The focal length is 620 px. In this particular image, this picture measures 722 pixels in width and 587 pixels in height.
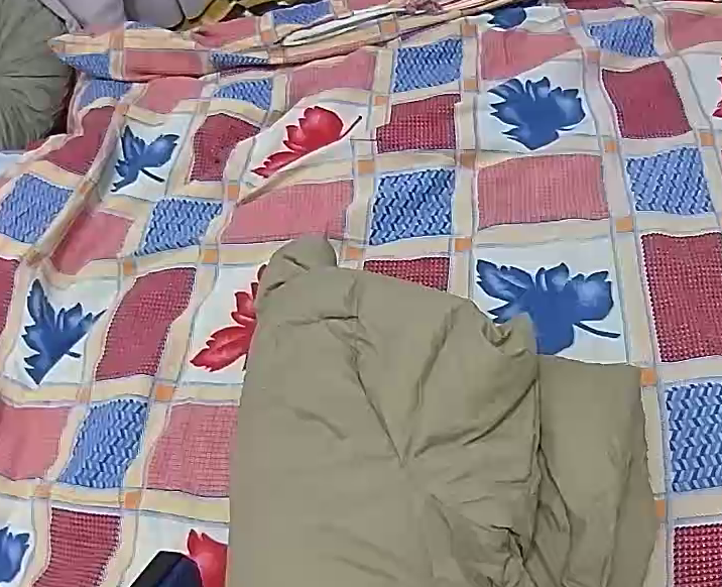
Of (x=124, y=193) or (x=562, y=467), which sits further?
(x=124, y=193)

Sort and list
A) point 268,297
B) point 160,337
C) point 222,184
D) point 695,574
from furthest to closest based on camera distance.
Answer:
point 222,184 → point 160,337 → point 268,297 → point 695,574

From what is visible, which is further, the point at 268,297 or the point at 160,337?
the point at 160,337

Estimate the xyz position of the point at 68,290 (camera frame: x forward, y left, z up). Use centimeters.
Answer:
(73.0, 37.5, 1.4)

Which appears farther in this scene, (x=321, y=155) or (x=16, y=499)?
(x=321, y=155)

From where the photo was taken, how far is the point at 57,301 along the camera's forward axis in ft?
2.371

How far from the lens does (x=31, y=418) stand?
2.098 feet

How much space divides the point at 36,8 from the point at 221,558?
100.9cm

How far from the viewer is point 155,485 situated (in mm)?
536

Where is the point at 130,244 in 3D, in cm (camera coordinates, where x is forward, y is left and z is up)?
(74.1, 29.0, 6.7)

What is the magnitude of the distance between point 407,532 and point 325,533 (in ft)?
0.177

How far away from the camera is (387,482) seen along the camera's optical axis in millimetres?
381

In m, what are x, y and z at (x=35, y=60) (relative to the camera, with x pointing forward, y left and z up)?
(0.962, 0.600, 0.436)

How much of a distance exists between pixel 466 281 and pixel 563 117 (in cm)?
25.9

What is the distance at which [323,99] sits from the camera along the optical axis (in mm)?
809

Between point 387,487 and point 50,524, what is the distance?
39.3 cm

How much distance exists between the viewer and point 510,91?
721 mm

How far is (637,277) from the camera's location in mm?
555

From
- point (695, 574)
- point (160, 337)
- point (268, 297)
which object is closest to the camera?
point (695, 574)

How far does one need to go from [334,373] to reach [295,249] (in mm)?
156

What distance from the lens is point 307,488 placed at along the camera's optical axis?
0.397 metres

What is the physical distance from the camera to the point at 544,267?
1.946 ft

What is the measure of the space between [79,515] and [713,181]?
750mm
